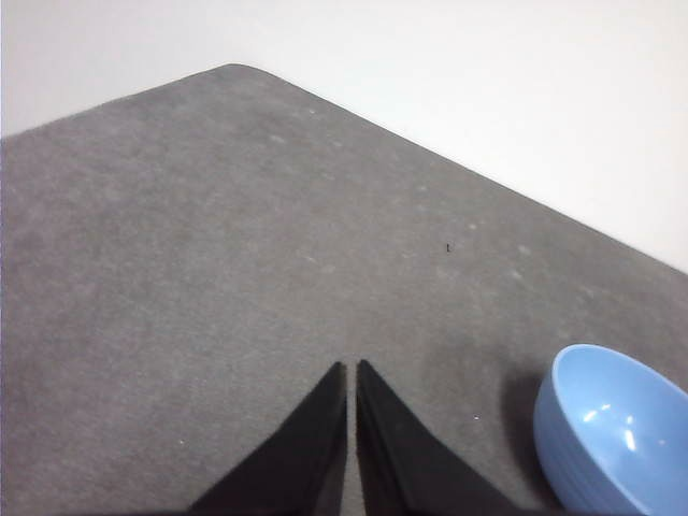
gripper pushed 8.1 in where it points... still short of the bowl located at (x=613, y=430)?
no
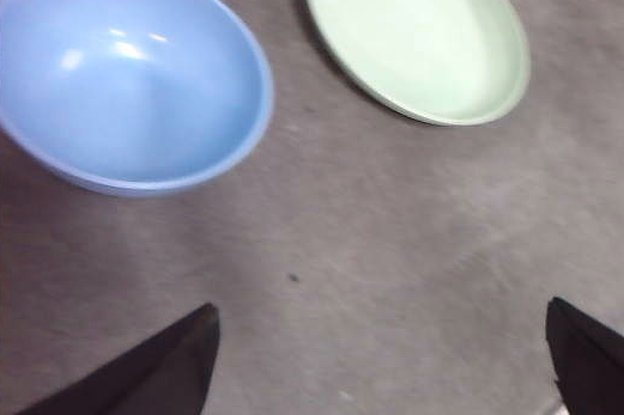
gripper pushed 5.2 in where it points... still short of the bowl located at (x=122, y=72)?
yes
